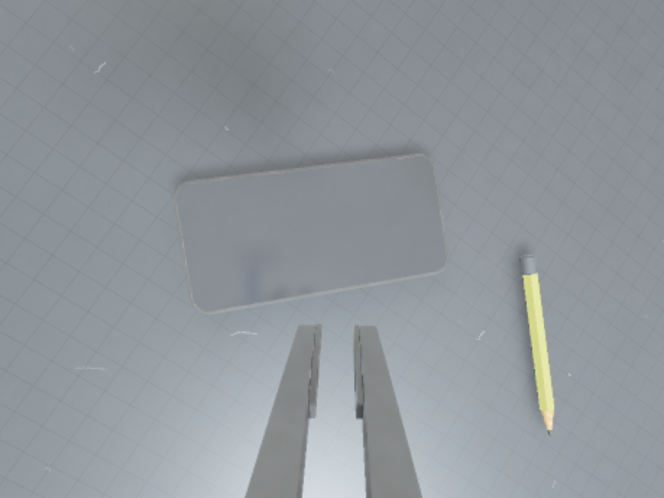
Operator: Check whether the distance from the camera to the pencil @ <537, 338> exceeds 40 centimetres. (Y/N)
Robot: N
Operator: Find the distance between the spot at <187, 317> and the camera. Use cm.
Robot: 23 centimetres
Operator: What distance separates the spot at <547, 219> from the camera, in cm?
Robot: 27 centimetres
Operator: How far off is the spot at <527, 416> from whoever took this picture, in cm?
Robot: 26 centimetres
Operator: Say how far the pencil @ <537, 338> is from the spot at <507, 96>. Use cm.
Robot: 15 centimetres
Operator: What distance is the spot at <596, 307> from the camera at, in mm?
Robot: 274 millimetres
